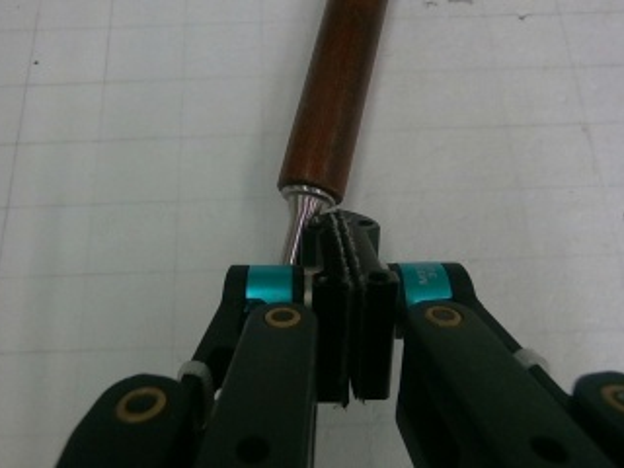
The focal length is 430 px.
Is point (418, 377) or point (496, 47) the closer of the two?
point (418, 377)

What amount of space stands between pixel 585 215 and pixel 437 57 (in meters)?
0.06

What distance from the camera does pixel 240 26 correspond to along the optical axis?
0.433 ft

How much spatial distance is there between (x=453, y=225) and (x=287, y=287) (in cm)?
5.9

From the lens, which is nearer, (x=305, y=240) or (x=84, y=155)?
(x=305, y=240)

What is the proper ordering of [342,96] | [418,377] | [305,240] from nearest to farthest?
[418,377] < [305,240] < [342,96]

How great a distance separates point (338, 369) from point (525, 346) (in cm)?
5.9

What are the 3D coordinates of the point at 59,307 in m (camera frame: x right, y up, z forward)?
(-0.066, -0.019, 0.107)

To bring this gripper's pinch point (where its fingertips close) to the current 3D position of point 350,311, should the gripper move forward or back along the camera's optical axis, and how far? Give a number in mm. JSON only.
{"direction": "back", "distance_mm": 38}

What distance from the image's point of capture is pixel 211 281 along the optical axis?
0.11m

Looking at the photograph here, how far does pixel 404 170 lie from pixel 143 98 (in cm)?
8.0

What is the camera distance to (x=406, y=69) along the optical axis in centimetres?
12.9

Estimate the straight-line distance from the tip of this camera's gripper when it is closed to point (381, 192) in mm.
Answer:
25

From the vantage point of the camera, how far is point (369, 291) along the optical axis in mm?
73

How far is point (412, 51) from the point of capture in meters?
0.13

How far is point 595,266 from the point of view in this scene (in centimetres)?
11.6

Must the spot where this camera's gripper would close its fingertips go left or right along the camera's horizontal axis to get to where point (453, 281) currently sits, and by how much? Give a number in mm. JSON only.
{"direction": "right", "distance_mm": 22}

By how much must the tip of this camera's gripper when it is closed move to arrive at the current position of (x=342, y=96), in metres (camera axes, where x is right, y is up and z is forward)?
(0.004, 0.043, 0.000)

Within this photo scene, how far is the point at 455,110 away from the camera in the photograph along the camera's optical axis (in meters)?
0.13

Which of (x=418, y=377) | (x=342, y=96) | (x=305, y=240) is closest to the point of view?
(x=418, y=377)

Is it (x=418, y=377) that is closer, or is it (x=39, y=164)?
(x=418, y=377)

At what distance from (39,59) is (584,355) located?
175 millimetres

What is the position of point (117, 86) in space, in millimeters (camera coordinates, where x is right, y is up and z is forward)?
(-59, 44, 125)

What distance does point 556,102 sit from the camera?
0.13 metres

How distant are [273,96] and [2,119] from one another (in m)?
0.08

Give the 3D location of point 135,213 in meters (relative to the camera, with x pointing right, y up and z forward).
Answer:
(-0.049, 0.006, 0.114)

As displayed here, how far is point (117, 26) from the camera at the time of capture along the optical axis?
13.0 cm
